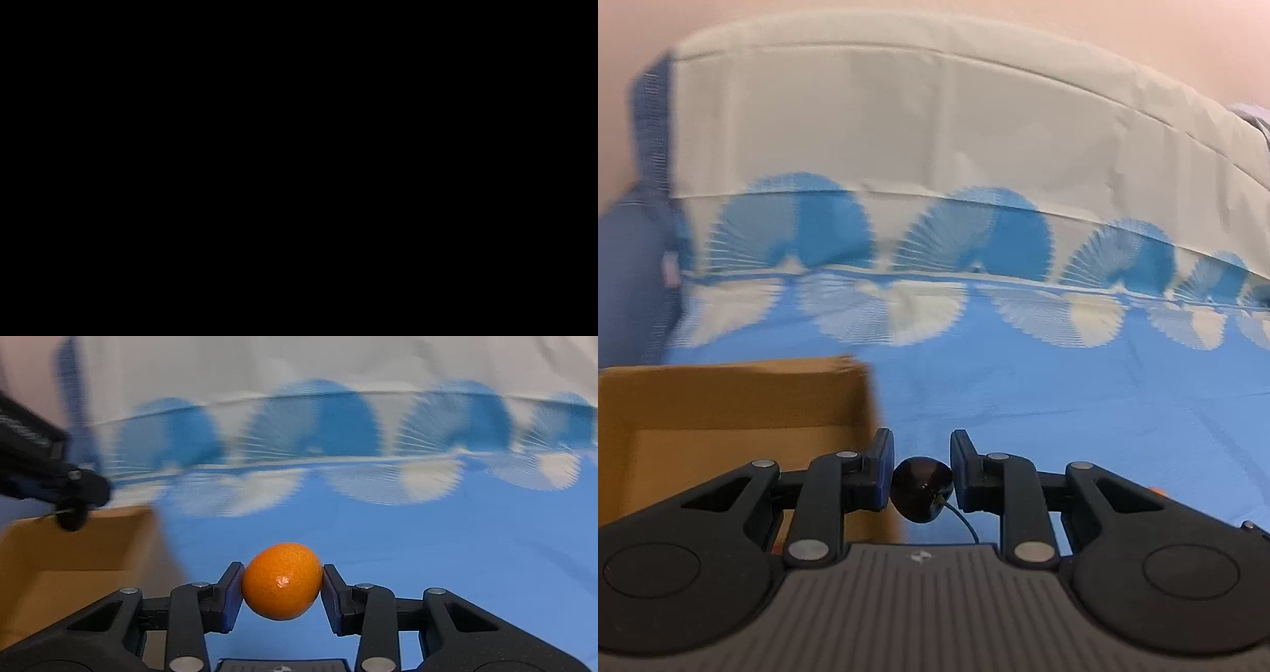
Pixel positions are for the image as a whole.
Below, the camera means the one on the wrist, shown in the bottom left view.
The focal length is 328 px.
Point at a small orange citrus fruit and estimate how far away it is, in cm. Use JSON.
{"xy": [281, 581], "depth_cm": 12.5}
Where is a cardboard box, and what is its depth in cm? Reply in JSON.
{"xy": [82, 547], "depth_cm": 40.0}
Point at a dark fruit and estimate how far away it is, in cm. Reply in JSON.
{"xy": [71, 520], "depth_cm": 16.6}
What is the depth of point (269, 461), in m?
0.635
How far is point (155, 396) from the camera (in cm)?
60.6
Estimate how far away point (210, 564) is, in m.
0.452
